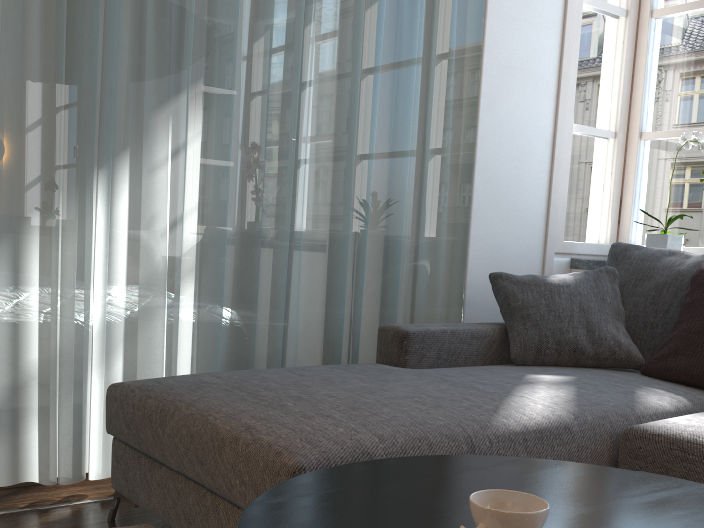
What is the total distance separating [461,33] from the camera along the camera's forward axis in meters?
3.36

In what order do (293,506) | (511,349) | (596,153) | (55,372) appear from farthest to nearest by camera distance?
1. (596,153)
2. (511,349)
3. (55,372)
4. (293,506)

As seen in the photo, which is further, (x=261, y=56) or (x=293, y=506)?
(x=261, y=56)

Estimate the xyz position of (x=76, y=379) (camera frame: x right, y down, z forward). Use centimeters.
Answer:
(-81, 34, 251)

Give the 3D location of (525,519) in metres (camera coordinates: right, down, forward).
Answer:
(0.19, 0.28, 0.93)

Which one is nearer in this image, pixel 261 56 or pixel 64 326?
pixel 64 326

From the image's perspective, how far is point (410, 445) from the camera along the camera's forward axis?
1.80 m

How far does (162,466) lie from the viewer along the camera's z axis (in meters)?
2.12

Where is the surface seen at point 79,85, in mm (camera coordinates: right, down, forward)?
(-773, -503, 2482)

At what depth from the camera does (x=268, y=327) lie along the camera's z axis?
290 centimetres

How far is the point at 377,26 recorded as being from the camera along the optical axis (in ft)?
10.2

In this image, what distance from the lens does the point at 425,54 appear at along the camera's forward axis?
3.25m

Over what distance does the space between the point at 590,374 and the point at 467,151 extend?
1.06 m

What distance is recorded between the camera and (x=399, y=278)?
3243 millimetres

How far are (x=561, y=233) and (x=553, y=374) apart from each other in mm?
1175

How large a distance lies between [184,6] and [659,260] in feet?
6.09

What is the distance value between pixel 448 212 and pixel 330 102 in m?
0.67

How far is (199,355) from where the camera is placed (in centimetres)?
275

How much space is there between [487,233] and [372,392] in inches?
57.2

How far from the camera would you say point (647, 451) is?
2.11 m

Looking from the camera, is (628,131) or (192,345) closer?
(192,345)

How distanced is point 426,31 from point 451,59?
0.16m

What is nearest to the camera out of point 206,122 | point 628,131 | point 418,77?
point 206,122
